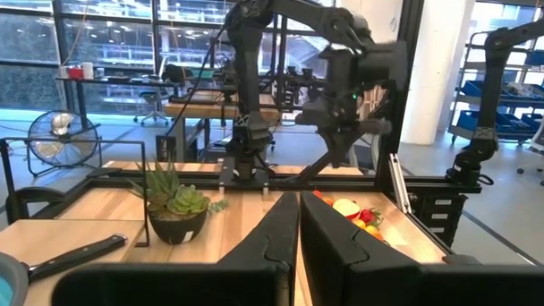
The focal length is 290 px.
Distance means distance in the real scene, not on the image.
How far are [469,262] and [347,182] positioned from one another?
0.34 metres

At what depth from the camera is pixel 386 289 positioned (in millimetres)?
42

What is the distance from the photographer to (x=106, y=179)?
70.0cm

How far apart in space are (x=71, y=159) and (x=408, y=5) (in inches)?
122.87

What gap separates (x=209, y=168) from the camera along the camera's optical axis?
0.84 m

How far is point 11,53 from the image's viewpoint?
3.77 metres

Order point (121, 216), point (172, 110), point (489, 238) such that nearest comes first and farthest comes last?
point (121, 216) → point (172, 110) → point (489, 238)

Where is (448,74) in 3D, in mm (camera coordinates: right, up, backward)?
(2197, 973, -3544)

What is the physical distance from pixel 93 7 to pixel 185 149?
2.93m

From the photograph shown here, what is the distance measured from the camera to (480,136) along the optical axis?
0.73 m

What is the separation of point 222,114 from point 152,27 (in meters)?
2.58

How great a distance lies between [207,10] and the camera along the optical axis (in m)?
3.62

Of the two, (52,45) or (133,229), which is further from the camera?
(52,45)

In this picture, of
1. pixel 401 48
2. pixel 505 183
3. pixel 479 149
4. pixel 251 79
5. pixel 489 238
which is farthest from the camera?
pixel 505 183

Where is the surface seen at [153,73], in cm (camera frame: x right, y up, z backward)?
(-154.4, 103.3, -378.2)

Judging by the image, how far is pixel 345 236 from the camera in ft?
0.23

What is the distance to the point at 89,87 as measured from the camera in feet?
12.09

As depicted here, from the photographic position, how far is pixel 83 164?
283.1 cm

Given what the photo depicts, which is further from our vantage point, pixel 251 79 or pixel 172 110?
pixel 172 110

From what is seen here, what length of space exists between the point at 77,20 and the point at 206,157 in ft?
9.09

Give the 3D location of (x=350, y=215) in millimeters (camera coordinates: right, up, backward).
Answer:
(158, -126, -583)

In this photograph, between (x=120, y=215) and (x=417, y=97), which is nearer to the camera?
(x=120, y=215)

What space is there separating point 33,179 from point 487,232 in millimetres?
3785
